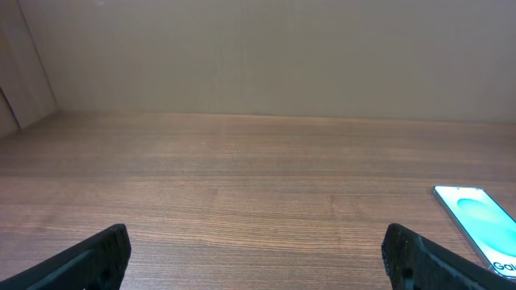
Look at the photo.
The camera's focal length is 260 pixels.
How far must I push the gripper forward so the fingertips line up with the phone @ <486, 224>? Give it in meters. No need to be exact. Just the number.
0.18
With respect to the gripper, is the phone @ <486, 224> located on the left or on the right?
right
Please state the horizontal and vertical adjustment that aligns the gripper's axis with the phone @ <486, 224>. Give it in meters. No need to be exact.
0.28 to the right, 0.16 down
